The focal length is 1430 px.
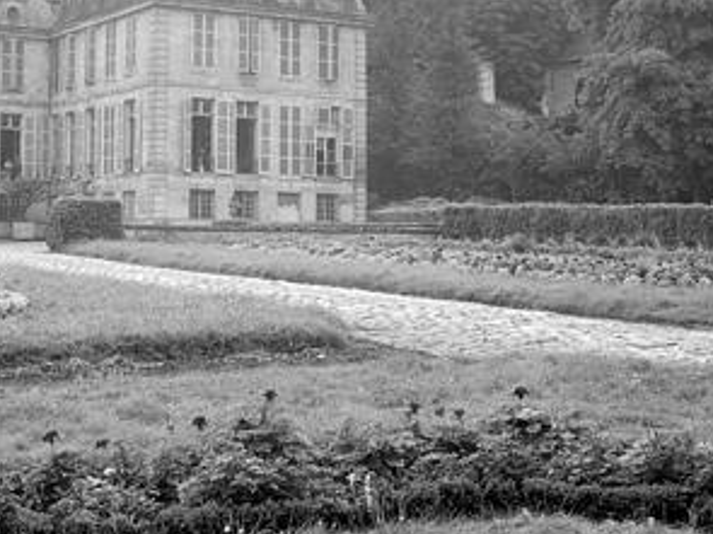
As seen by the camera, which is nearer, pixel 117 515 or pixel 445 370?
pixel 117 515

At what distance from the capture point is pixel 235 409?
8.20 metres

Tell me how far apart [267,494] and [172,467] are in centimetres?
50

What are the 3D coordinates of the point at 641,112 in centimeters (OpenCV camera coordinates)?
(704, -385, 3582)

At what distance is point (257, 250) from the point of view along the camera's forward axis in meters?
25.2

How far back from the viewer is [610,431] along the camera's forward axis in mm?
7567

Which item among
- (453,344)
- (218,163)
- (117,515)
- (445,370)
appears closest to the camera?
(117,515)

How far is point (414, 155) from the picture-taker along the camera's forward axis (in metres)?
45.7

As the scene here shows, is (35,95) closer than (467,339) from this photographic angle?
No

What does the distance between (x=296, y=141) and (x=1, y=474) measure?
37970 millimetres

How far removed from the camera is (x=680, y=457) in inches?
259

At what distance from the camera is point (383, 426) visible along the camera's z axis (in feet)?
24.4

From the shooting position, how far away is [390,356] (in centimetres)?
1141

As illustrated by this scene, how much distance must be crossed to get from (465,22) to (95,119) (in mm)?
12280

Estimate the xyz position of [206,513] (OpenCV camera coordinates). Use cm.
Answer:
(-60, 98, 580)

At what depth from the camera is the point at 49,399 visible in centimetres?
871

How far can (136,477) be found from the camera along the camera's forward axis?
6.27 metres

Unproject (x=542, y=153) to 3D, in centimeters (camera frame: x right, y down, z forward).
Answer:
(541, -334, 4212)

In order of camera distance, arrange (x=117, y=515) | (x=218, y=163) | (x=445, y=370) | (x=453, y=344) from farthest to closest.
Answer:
1. (x=218, y=163)
2. (x=453, y=344)
3. (x=445, y=370)
4. (x=117, y=515)

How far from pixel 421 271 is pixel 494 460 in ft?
42.6

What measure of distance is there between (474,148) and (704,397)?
35.4 meters

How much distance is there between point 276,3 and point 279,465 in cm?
3802

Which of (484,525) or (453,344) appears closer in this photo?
(484,525)
